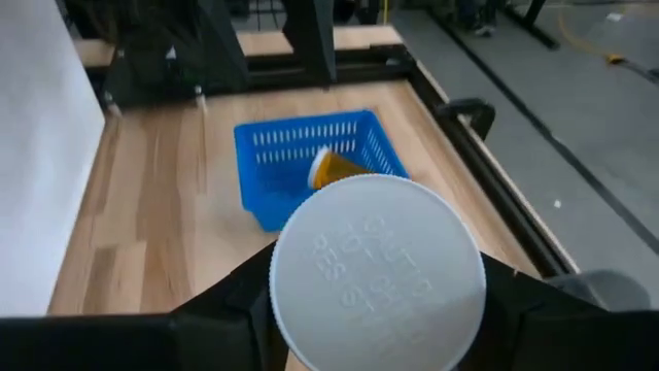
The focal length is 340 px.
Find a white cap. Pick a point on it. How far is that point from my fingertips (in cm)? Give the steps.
Where the fingertips would meet: at (368, 244), depth ≈ 10.9 cm
White cap: at (378, 273), depth ≈ 6.8 cm
Forward = object depth - fingertip depth = 6.8 - 10.9 = -4.1 cm
Right of the fingertips ≈ -0.2 cm
Down from the fingertips ≈ -0.1 cm
Total distance = √(forward² + right² + down²) = √((-4.1)² + (-0.2)² + (-0.1)²) = 4.1 cm
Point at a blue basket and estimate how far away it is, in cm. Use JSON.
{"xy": [280, 143], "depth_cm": 37.4}
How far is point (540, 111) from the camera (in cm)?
204.0
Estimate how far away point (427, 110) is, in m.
0.48
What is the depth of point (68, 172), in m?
0.31
